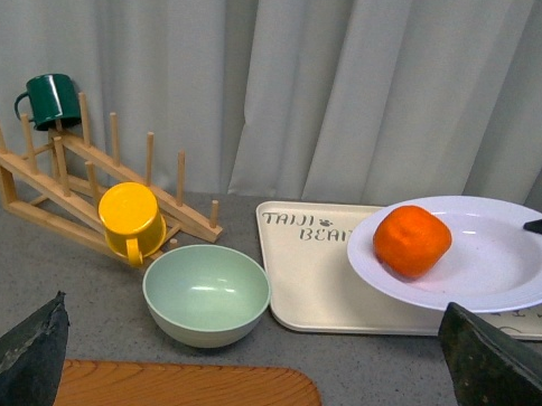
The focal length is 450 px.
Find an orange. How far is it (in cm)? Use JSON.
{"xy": [412, 238], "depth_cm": 49.0}
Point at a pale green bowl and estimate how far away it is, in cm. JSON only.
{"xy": [207, 293], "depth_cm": 53.0}
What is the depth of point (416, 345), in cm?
49.8
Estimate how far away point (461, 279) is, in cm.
50.4
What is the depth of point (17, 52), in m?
0.65
